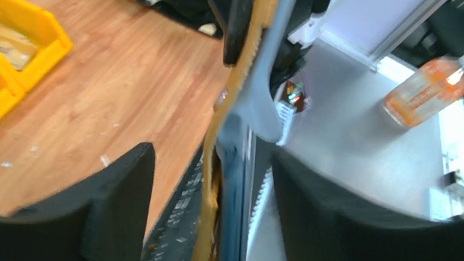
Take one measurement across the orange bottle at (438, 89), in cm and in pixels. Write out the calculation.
True span ≈ 9.6 cm
Endpoints: (423, 65), (448, 104)
Span in pixels = sqrt((448 - 423)^2 + (104 - 65)^2) = 46 px
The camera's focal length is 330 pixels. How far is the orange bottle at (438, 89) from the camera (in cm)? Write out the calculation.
Depth = focal length * true span / span in pixels = 330 * 9.6 / 46 = 68.9 cm
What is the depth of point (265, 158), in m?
0.598
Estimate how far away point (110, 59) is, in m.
0.613
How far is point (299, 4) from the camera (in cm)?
15.5
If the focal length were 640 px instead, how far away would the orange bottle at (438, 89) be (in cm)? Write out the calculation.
Depth = focal length * true span / span in pixels = 640 * 9.6 / 46 = 133.6 cm
